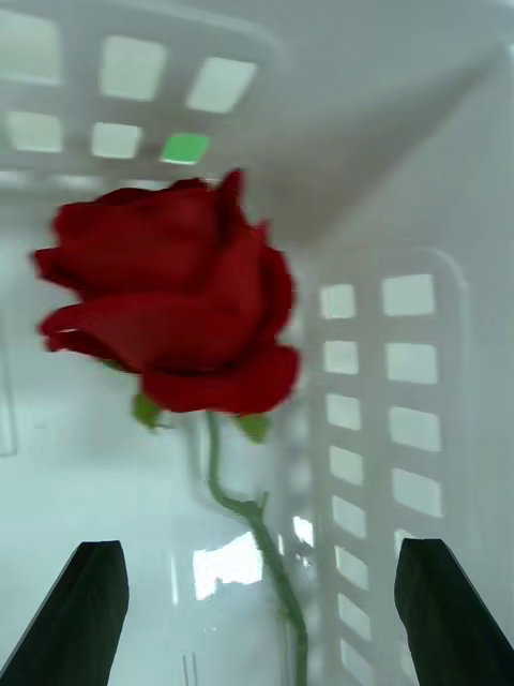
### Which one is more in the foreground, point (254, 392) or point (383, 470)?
point (254, 392)

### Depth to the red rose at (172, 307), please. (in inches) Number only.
4.4

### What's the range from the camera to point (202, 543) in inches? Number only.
7.3

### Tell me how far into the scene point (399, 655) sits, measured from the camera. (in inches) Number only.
6.9

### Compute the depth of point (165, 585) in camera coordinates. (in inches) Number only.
7.1

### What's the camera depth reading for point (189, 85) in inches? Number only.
4.5

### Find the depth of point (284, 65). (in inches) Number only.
4.4

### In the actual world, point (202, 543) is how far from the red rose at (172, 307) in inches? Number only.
4.9

